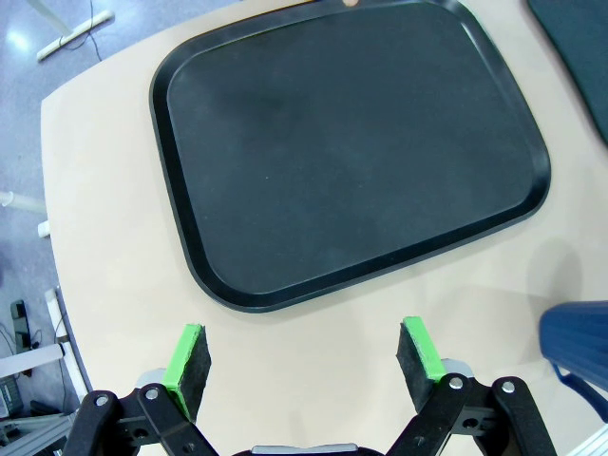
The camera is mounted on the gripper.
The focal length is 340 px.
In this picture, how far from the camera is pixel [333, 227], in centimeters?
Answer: 27.8 centimeters
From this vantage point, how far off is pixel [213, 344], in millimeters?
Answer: 277 millimeters
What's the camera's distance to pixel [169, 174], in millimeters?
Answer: 276 millimeters
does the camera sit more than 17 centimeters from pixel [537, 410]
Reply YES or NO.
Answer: NO
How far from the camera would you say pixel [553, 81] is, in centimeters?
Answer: 28.8 centimeters
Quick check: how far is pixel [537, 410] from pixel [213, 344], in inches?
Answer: 10.0 inches
